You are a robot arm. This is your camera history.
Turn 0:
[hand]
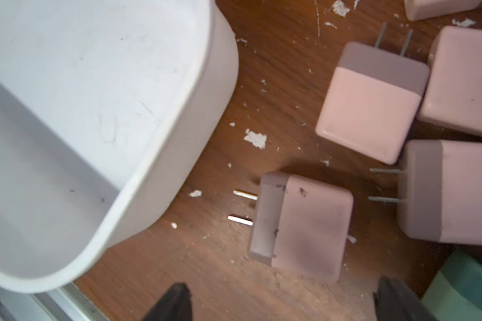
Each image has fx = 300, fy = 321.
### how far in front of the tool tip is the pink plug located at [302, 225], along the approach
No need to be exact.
51mm

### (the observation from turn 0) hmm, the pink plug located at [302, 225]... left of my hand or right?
right

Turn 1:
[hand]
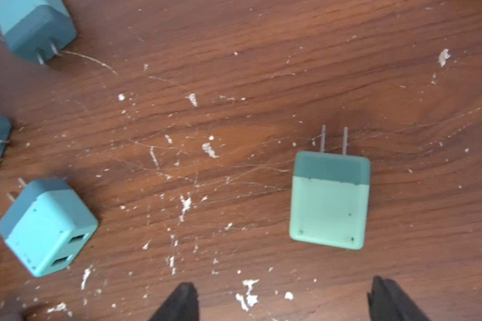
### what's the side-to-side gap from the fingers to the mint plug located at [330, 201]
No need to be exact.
right 29mm

